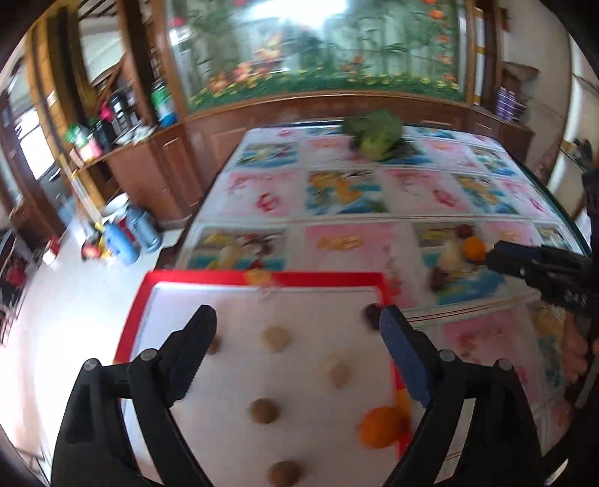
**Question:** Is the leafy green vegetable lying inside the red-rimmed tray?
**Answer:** No, it's on the table.

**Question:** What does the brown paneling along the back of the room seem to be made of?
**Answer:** Wood

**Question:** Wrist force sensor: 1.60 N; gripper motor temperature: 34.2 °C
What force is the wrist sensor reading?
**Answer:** The wrist force sensor reads 1.60 N.

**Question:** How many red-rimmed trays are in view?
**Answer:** There is one red-rimmed tray.

**Question:** Report the depth value at the orange at 378,427. Answer in a sentence.
**Answer:** The camera sees the orange at 378,427 at a depth of 114 mm.

